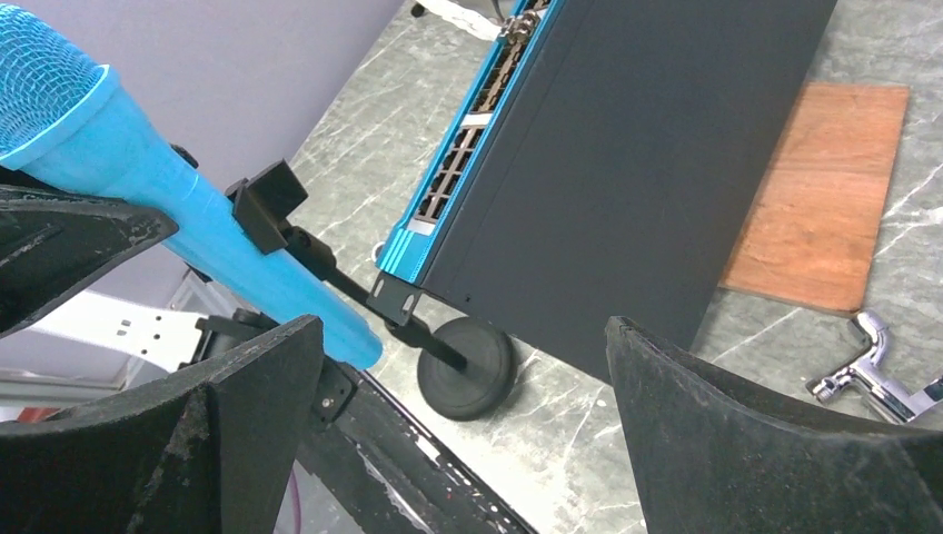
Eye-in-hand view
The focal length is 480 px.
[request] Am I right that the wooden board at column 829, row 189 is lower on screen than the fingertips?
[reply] no
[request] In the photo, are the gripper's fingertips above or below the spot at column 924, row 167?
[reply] below
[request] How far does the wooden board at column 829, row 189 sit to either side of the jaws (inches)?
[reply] 12.6 inches right
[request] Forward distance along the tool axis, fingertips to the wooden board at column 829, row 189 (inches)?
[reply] 9.9 inches
